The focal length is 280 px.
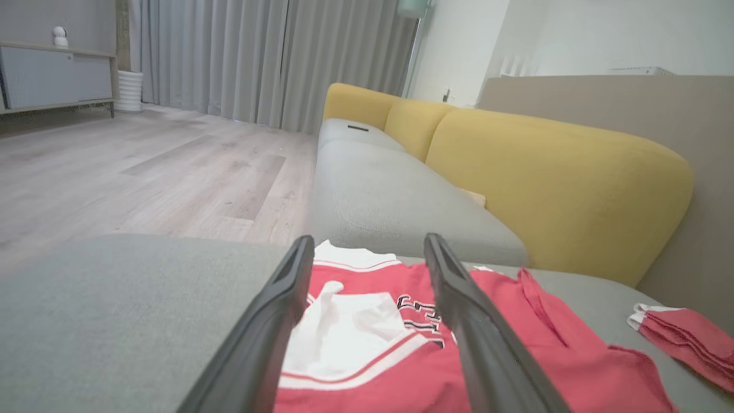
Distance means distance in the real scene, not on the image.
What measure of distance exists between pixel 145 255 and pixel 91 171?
147.1 cm

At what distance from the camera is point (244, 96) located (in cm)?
334.2

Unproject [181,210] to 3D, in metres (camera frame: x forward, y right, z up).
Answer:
(1.175, -0.786, 0.035)

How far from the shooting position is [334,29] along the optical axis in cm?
319.9

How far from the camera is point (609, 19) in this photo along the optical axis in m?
1.275

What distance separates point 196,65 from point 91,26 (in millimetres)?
1010

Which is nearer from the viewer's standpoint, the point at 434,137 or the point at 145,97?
the point at 434,137

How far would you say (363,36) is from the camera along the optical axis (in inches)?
128.83

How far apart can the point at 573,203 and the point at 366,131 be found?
1542 millimetres

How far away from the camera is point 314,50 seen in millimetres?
3255

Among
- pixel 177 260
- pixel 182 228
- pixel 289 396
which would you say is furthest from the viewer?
pixel 182 228

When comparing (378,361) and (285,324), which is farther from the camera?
(378,361)

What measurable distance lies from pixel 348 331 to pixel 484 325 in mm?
221

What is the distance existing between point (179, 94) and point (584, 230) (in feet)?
13.273

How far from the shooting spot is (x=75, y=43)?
2.116 metres

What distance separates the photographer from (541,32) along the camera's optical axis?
5.572 ft

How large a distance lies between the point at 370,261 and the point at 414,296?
0.107 meters

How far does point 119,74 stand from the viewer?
93.37 inches

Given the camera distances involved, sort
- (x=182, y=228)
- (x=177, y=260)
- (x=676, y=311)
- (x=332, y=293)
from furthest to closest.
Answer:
1. (x=182, y=228)
2. (x=676, y=311)
3. (x=177, y=260)
4. (x=332, y=293)

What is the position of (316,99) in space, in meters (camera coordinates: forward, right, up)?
(3.483, -0.623, 1.492)

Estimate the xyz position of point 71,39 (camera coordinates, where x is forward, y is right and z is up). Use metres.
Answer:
(2.061, -2.354, 1.430)

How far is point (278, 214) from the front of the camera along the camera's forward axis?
1.358m

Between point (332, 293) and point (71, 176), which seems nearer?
point (332, 293)
